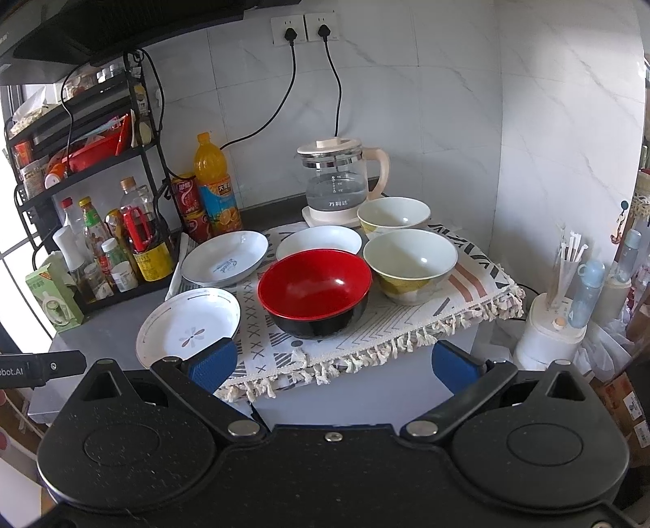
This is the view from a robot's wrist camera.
- larger camera distance point <281, 280> or point <386, 104>: point <386, 104>
- point <565, 320> depth estimate: 665 millimetres
- deeper object, point <545, 382> vs point <593, 234>: point <593, 234>
- point <574, 310> z-depth: 633 millimetres
- point <382, 72> depth: 709 millimetres
- spatial distance point <386, 104> to point <593, 234>: 759 millimetres
